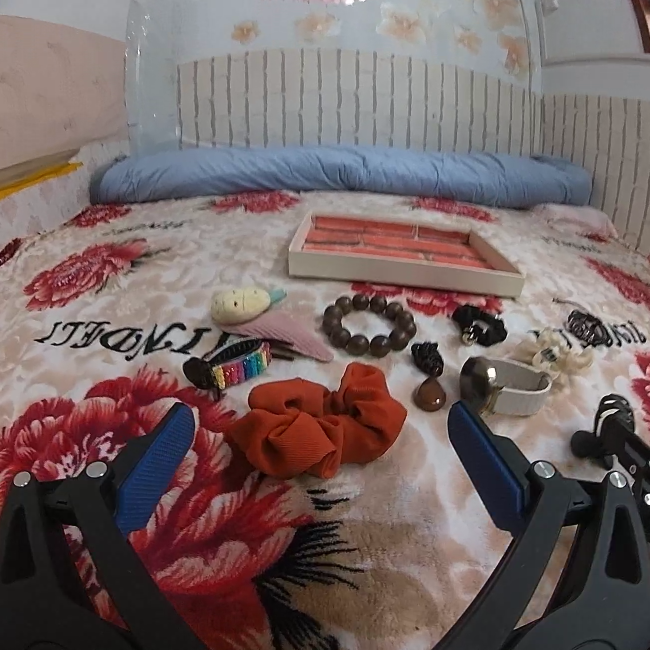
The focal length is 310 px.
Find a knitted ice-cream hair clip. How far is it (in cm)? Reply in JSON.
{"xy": [234, 305], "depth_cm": 27.4}
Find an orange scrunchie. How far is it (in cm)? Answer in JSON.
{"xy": [298, 427], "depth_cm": 14.9}
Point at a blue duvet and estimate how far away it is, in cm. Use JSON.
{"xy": [487, 179], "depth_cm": 89.4}
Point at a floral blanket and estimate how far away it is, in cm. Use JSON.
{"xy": [57, 357], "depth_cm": 23.8}
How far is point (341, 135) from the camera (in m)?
1.21
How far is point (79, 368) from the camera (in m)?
0.23
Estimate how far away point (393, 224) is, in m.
0.57
